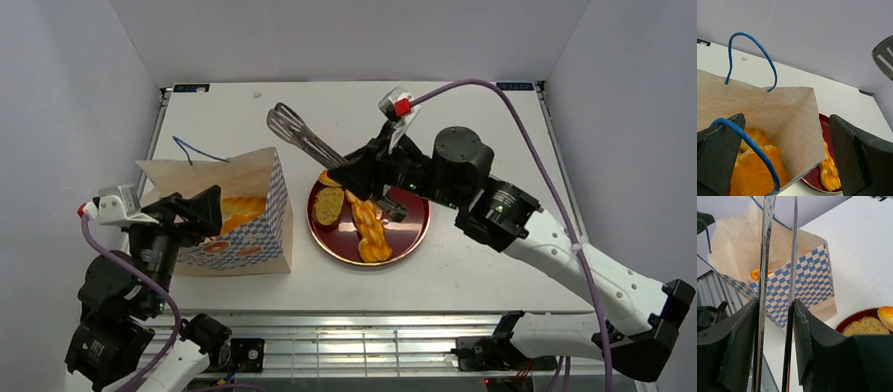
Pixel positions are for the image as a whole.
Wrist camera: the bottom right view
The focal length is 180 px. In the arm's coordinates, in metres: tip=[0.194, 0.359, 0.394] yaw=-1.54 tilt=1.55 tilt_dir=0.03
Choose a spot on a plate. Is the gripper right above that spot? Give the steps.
Plate: pixel (853, 319)
Spot straight below the gripper: (775, 303)
Gap right in the image ≈ 0.093 m
Gap up in the image ≈ 0.138 m, ignoring height (the point only appears below the landing spot because of the viewpoint)
Image right, in the arm's axes = (cos(yaw), sin(yaw)) = (cos(-1.54), sin(-1.54)) = (0.031, -1.000)
Image up, in the arm's axes = (-sin(yaw), cos(yaw)) = (1.000, 0.031)
Move = gap right × image right + gap up × image up = 0.093 × (0.031, -1.000) + 0.138 × (1.000, 0.031) = (0.141, -0.089) m
New position = tip + move = (0.194, 0.359) + (0.141, -0.089) = (0.335, 0.270) m
Length of the move = √(0.141² + (-0.089)²) = 0.167 m
Lined up (within 0.02 m)? 0.167 ≥ 0.02, so no
